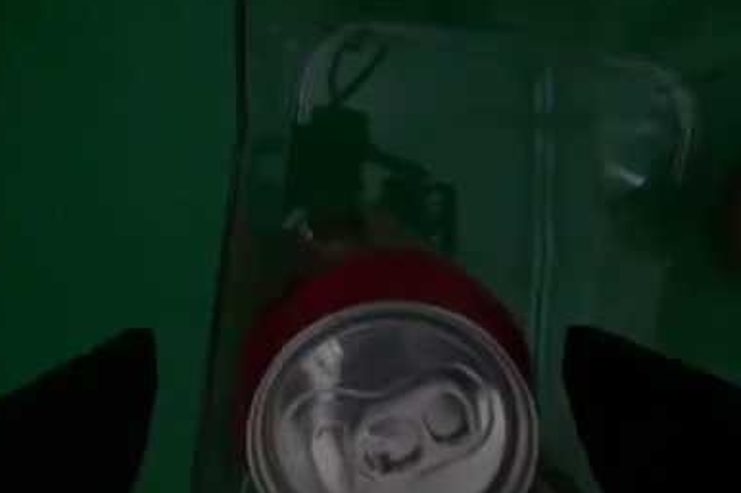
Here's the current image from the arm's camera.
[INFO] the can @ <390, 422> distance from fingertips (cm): 2.1
